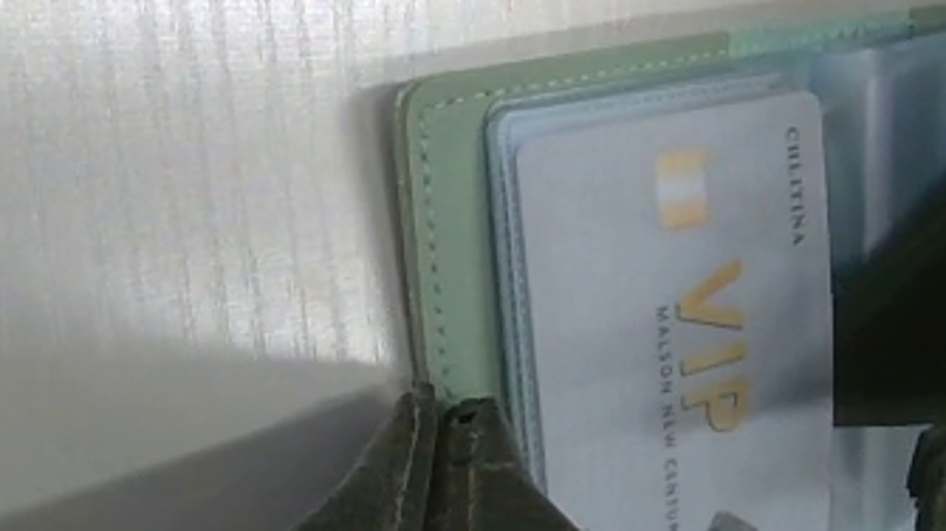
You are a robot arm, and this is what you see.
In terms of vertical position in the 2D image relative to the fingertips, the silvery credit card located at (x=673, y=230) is further up.
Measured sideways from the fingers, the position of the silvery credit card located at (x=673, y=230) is 1.2 inches to the right.
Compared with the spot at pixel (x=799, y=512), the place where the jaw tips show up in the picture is higher.
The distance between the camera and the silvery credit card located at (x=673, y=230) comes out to 6.3 inches.
